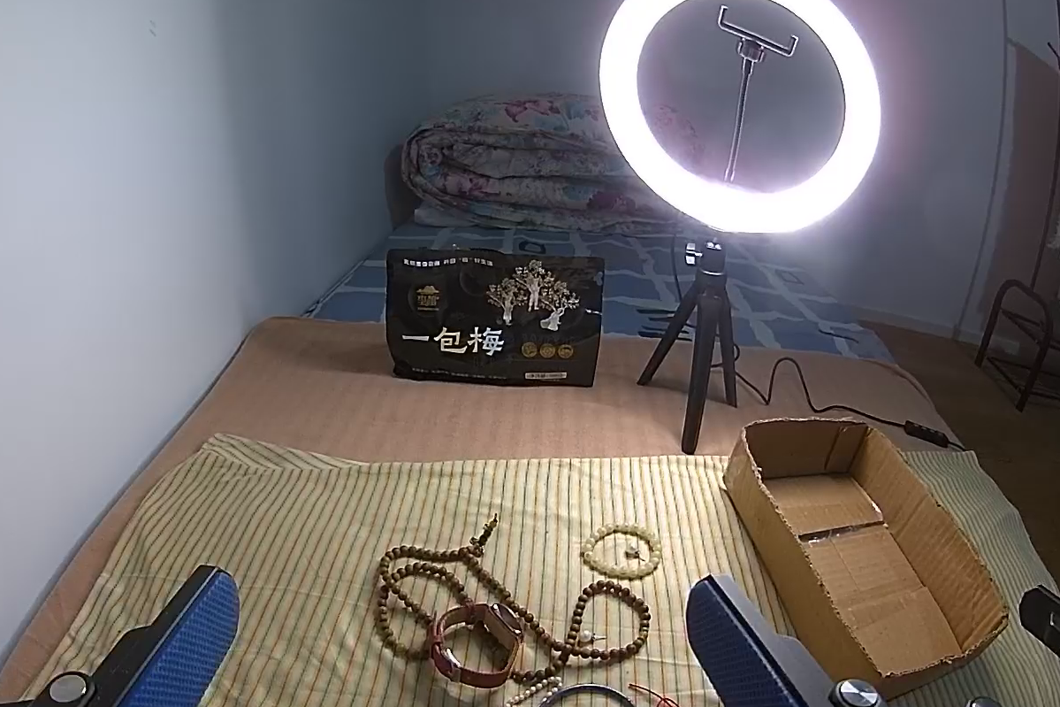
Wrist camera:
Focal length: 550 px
Is the 200 millimetres opening of the gripper too small for the black snack bag at (496,317)? Return a boolean.
=> false
the spot where the black snack bag at (496,317) is: what camera-relative move (left/right, up/down, forward/back) gets the brown-strapped watch at (476,643) there? Report lengths in millimeters. Count right and down and forward as positive.
=> (+29, -256, +240)
